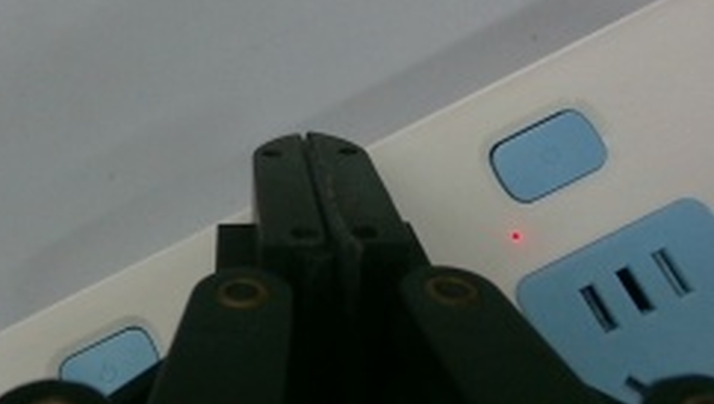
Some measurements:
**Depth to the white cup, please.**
I can't see the white cup here.

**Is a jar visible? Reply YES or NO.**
NO

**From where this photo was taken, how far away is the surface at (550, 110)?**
116mm

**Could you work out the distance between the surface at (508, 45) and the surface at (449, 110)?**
42mm

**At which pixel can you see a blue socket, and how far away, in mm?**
(668, 302), 111mm

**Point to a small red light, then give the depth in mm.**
(514, 234), 113mm

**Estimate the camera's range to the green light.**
I can't spot any green light.

